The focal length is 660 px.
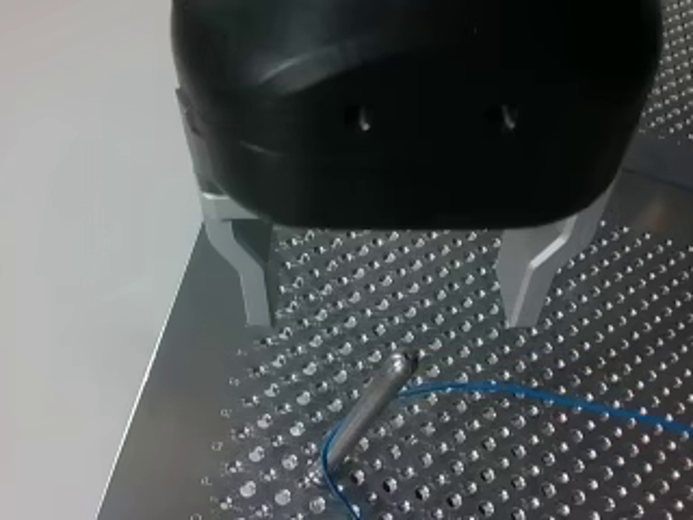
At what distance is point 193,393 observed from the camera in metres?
0.384

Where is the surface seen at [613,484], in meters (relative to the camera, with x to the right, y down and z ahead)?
(0.170, 0.143, 0.417)

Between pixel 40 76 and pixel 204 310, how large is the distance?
247 mm

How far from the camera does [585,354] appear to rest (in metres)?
0.466

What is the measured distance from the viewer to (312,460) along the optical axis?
380mm

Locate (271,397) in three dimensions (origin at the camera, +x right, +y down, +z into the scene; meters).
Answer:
(-0.045, 0.083, 0.394)

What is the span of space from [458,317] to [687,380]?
176mm

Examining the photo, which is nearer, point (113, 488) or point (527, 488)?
point (113, 488)

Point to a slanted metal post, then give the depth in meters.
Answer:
(367, 410), 0.282 meters

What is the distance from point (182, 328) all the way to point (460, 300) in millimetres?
192

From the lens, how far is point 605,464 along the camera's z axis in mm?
423

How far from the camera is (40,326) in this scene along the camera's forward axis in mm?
390

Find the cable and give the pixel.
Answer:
(568, 404)

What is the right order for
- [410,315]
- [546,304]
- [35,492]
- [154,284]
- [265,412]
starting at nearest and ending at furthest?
[35,492]
[265,412]
[154,284]
[410,315]
[546,304]

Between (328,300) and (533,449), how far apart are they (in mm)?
163

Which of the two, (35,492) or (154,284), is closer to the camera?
(35,492)

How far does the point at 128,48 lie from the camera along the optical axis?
0.553m

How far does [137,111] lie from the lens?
0.514 metres

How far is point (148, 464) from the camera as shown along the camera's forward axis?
357mm
